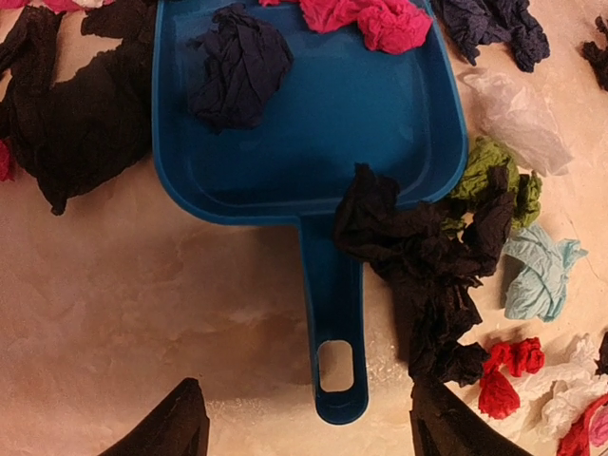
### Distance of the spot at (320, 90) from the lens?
About 130 mm from the camera.

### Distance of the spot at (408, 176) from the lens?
About 131 mm from the camera.

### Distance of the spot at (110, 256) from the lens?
About 123 mm from the camera.

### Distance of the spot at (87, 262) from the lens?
About 122 mm from the camera.

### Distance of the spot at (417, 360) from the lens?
About 120 mm from the camera.

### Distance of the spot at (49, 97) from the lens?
About 116 mm from the camera.

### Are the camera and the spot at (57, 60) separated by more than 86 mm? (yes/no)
yes

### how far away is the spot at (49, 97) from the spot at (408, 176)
It comes to 166 mm.

